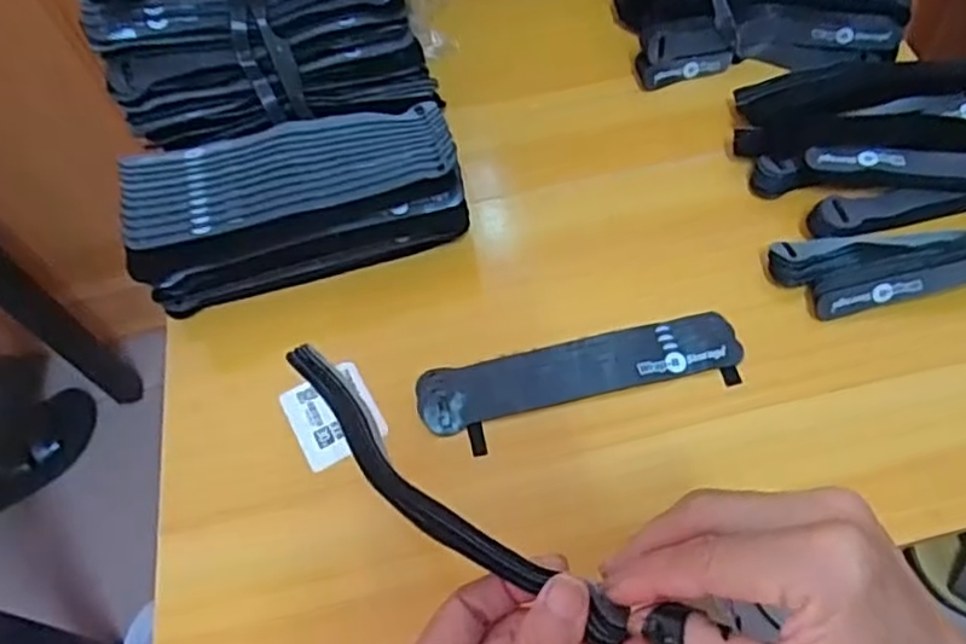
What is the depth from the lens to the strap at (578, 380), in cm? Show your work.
Edge pixels: (421, 421), (743, 351)
Actual span across the view ~ 20.5 cm
Apparent span = sqrt((743 - 421)**2 + (421 - 351)**2) = 330 px
Focal length ~ 760 px
Depth = focal length * actual span / apparent span = 760 * 20.5 / 330 = 47.2 cm
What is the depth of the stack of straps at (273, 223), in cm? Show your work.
Edge pixels: (123, 243), (461, 172)
Actual span across the view ~ 22.5 cm
Apparent span = sqrt((461 - 123)**2 + (243 - 172)**2) = 345 px
Depth = focal length * actual span / apparent span = 760 * 22.5 / 345 = 49.6 cm
